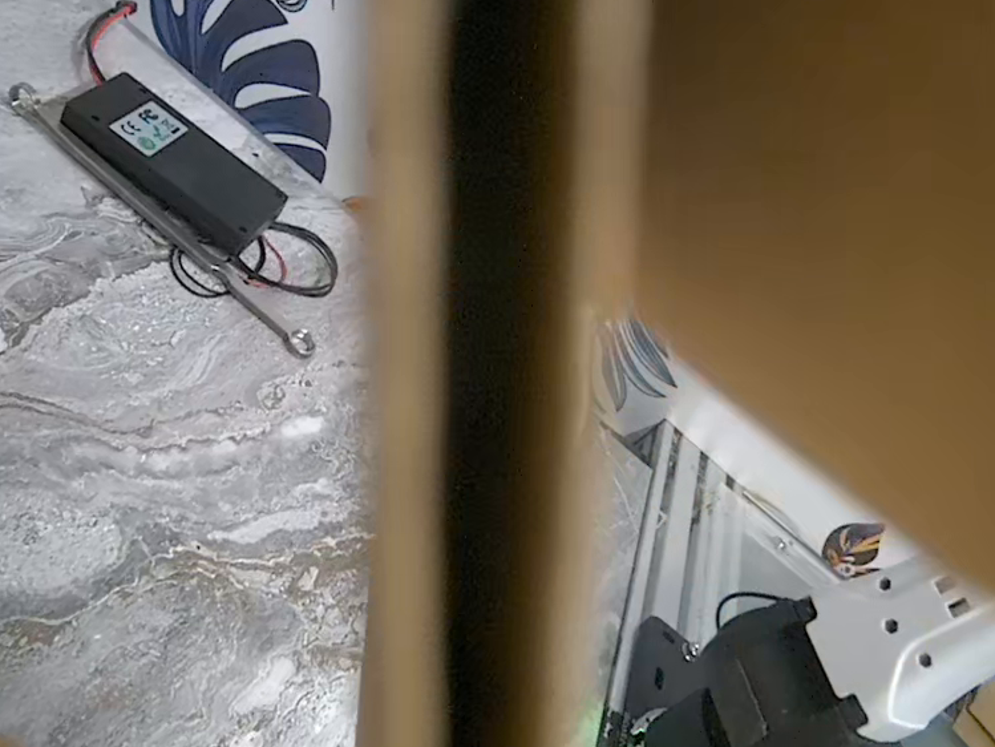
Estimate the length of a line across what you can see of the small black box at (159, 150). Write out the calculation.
Real size: about 14.0 cm
Opposite edges: (84, 93), (262, 229)
Size in the image = sqrt((262 - 84)^2 + (229 - 93)^2) = 224 px
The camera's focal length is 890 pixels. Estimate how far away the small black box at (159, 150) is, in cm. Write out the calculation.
Distance from the camera = focal length * real size / size in the image = 890 * 14.0 / 224 = 55.6 cm
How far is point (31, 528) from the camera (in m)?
0.415
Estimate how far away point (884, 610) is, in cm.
42.6
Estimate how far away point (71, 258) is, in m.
0.523
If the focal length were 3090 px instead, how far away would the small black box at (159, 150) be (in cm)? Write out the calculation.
Distance from the camera = focal length * real size / size in the image = 3090 * 14.0 / 224 = 193.1 cm
